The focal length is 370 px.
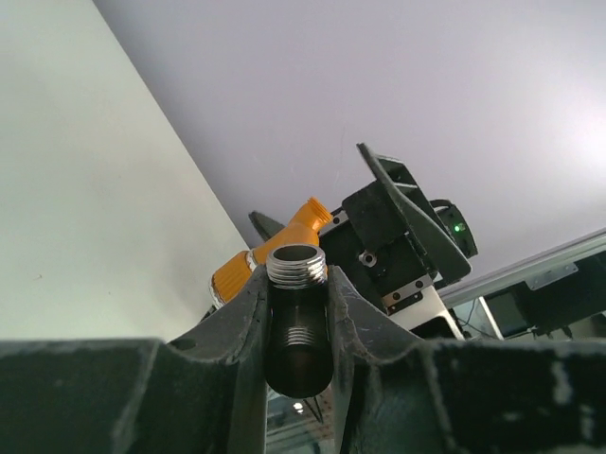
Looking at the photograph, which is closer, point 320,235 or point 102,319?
point 320,235

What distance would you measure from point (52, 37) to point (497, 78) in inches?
30.63

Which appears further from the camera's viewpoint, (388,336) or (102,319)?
(102,319)

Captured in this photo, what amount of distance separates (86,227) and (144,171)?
0.184 m

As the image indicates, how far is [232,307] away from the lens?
0.325 ft

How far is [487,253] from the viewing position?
2.688 ft

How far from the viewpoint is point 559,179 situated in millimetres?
747

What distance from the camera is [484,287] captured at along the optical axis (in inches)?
32.65

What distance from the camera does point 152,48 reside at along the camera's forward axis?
78.5 cm

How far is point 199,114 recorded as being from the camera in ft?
2.674

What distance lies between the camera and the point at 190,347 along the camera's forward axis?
0.233ft

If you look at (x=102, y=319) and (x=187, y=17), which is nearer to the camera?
(x=102, y=319)

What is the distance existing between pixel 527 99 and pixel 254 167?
0.575m

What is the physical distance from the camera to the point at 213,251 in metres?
0.700

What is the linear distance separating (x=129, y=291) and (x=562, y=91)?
2.723 ft

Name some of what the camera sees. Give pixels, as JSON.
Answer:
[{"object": "faucet", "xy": [237, 274]}]

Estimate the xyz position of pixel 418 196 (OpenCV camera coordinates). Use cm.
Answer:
(8.7, -2.4, 28.4)

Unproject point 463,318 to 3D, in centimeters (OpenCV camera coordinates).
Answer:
(41.9, 24.1, 97.3)
